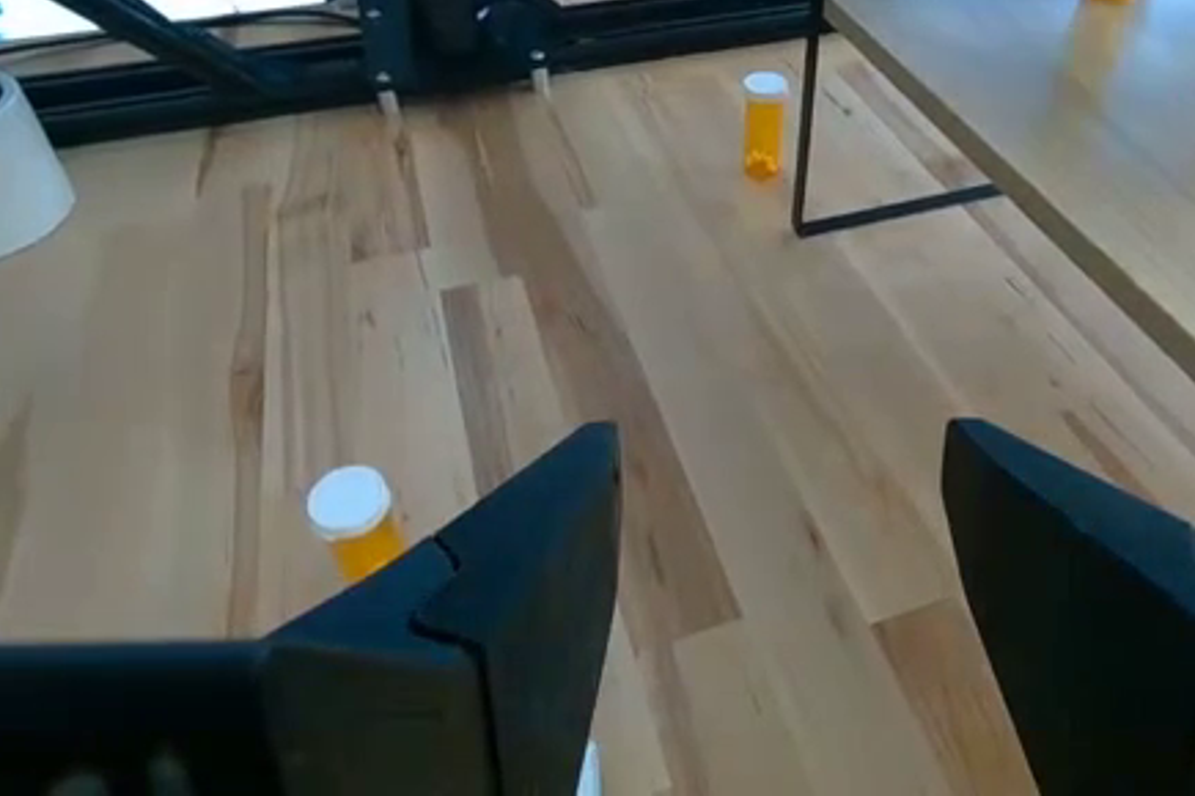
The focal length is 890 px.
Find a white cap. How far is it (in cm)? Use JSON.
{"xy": [350, 495], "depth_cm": 30.4}
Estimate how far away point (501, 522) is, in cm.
7.7
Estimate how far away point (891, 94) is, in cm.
64.0
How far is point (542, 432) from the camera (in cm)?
40.5
